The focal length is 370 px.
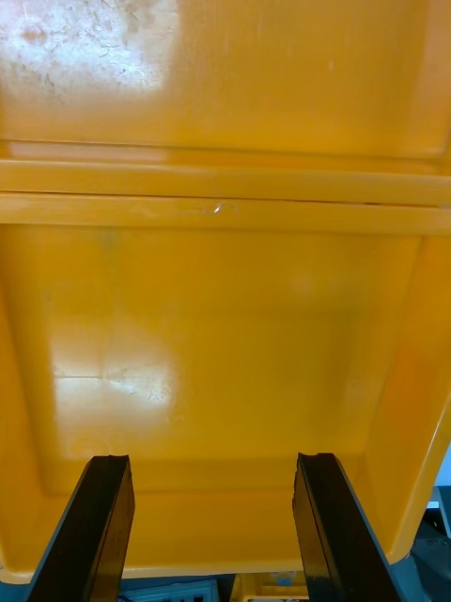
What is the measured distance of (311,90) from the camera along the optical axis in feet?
0.73

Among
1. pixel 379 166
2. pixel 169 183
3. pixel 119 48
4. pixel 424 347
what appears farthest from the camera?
pixel 424 347

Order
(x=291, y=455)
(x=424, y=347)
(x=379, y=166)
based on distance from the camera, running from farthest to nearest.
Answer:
(x=291, y=455) > (x=424, y=347) > (x=379, y=166)

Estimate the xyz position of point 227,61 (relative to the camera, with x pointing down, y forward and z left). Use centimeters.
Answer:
(-13.4, 21.4, -0.7)

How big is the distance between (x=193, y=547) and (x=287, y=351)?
0.19 m

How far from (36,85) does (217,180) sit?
129 millimetres

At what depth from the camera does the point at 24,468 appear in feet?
1.01

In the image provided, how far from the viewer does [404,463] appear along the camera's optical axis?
289 millimetres

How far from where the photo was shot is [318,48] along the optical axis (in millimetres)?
214

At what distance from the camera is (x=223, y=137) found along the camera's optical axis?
9.05 inches

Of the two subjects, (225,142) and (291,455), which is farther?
(291,455)

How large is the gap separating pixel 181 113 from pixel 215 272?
0.10 m

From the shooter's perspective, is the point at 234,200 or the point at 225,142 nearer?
the point at 234,200

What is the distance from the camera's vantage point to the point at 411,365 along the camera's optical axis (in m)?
0.28

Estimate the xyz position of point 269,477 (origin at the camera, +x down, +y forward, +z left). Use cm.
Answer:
(17.6, 34.9, -5.0)

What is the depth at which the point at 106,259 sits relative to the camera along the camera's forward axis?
0.26 metres

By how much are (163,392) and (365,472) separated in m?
0.21

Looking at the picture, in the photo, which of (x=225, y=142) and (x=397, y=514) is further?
(x=397, y=514)

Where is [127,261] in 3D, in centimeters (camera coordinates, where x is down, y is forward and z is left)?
(-2.1, 25.7, 6.2)

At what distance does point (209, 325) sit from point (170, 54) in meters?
0.18

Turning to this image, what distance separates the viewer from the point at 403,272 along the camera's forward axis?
10.82 inches

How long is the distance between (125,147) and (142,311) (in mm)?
113

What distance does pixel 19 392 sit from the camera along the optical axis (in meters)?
0.29
